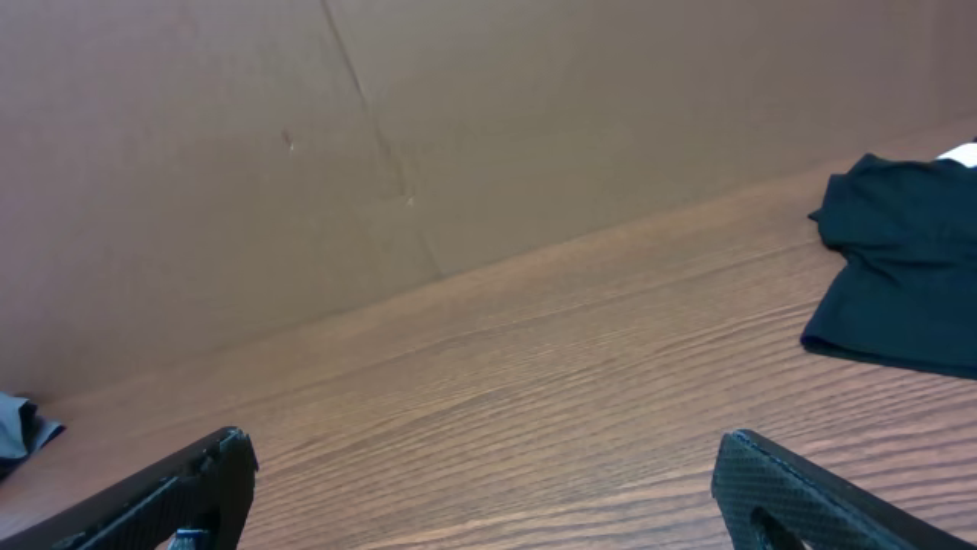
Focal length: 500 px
Side offset from my fingertips to the cloth at (893,320) in millimeters? Answer in a sentence.
=> The sideways correction needed to align the end effector with the cloth at (893,320) is 276 mm to the right.
How far ahead of your fingertips is the cloth at (893,320), counting only the way the gripper faces in millimeters? Answer in a sentence.
=> The cloth at (893,320) lies ahead of the gripper tips, along the gripper axis, by 220 mm.
